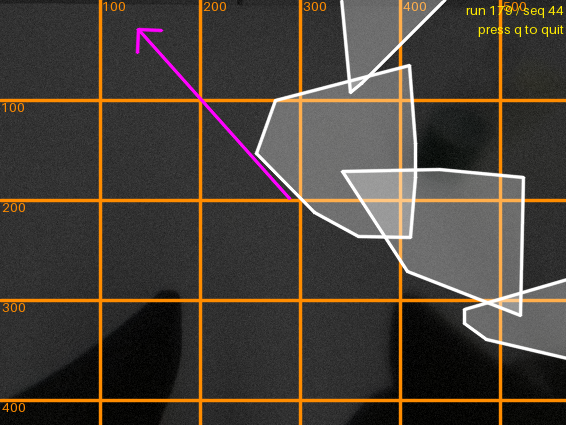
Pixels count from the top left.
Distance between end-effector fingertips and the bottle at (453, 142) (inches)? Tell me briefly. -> The Euclidean distance from the gripper fingertips to the bottle at (453, 142) is 12.3 in.
